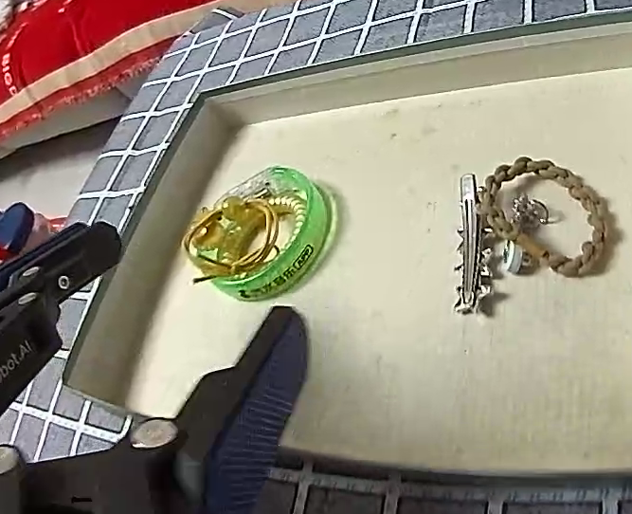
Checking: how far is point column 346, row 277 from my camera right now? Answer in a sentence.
Measured from the camera, point column 346, row 277 is 26.9 cm away.

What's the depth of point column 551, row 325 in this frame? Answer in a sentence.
Point column 551, row 325 is at a depth of 20.6 cm.

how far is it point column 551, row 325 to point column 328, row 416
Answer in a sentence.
The real-world distance between point column 551, row 325 and point column 328, row 416 is approximately 9.7 cm.

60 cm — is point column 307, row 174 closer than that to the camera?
yes

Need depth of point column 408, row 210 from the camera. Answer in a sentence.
The image puts point column 408, row 210 at a depth of 27.2 cm.

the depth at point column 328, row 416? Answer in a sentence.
By my estimate, point column 328, row 416 is 23.5 cm from the camera.

